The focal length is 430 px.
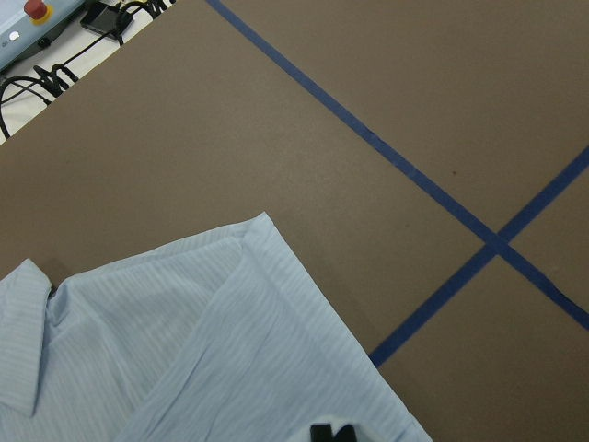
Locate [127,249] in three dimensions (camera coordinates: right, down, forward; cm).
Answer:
(-14.2, 2.5, 36.0)

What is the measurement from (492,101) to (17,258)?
429mm

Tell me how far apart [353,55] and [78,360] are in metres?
0.34

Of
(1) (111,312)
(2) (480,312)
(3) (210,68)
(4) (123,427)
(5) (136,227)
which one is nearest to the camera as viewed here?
(2) (480,312)

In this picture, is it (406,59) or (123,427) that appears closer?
(123,427)

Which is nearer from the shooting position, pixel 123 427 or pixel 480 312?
pixel 480 312

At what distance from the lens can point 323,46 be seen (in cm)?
39.3

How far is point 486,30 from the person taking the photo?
14.17 inches

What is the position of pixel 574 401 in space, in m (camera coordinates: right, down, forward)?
(0.167, 0.109, 0.253)

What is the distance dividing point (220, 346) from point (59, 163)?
0.821ft

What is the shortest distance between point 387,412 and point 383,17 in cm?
33.0

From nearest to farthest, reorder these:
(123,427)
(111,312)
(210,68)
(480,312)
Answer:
1. (480,312)
2. (123,427)
3. (111,312)
4. (210,68)

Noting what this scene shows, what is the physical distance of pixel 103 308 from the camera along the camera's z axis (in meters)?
0.34

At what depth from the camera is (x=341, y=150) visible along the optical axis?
1.147 feet

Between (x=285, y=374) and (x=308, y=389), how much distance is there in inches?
0.75

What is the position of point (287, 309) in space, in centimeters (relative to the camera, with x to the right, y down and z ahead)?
(-0.6, 6.4, 30.3)

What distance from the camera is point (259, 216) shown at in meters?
0.34

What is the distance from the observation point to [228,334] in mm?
311

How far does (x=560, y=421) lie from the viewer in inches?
9.88

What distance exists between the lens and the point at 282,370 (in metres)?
0.29

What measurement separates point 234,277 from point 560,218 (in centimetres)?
23.6

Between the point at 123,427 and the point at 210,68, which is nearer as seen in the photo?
the point at 123,427

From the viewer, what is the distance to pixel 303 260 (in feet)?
1.06
